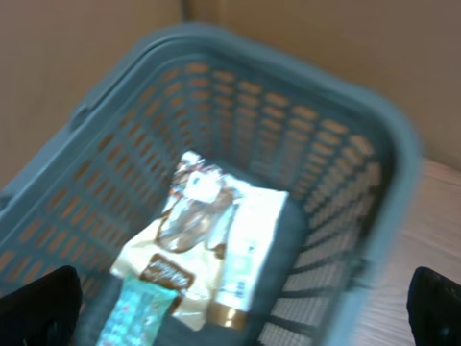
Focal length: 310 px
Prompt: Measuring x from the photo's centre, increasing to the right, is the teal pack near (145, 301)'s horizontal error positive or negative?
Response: negative

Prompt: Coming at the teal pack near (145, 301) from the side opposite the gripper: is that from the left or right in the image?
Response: left

